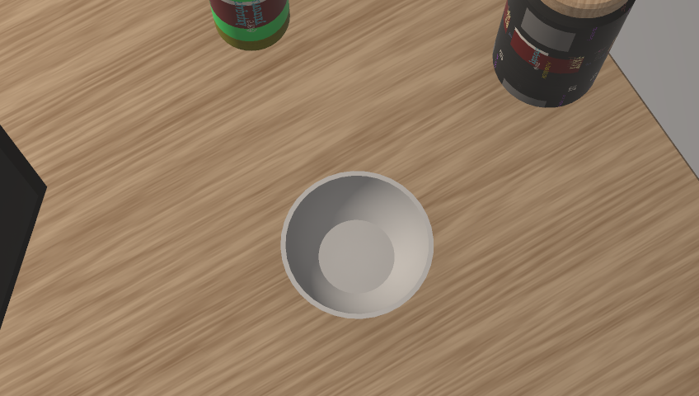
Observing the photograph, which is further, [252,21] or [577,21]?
[252,21]

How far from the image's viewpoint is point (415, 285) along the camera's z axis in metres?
0.71

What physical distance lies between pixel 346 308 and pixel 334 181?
7.7cm

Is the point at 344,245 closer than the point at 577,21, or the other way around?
the point at 577,21

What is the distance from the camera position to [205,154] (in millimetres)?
766

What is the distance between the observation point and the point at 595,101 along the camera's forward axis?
77.9 centimetres

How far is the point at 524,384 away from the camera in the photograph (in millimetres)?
722

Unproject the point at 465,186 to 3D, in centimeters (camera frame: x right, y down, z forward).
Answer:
(7.4, -0.8, 76.1)

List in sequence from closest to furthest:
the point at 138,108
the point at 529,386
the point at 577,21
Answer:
the point at 577,21
the point at 529,386
the point at 138,108

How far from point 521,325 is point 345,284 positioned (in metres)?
0.11

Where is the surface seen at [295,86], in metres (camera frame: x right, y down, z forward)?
(-0.035, -0.073, 0.781)

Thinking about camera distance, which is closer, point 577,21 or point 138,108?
point 577,21

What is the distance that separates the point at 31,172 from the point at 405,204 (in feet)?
0.74

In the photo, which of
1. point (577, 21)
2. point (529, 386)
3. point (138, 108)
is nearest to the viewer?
point (577, 21)

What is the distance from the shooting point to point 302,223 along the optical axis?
73.2 centimetres

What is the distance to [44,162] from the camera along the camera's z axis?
0.76 meters

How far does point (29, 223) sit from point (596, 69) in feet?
1.15

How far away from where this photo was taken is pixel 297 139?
0.77m

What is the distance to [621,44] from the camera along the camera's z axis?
1.53 metres

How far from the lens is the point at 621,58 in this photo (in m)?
1.52

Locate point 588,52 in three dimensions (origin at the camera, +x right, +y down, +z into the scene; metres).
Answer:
(0.139, -0.085, 0.692)

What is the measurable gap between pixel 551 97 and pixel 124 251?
28.6 cm

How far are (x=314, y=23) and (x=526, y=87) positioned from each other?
0.15 metres
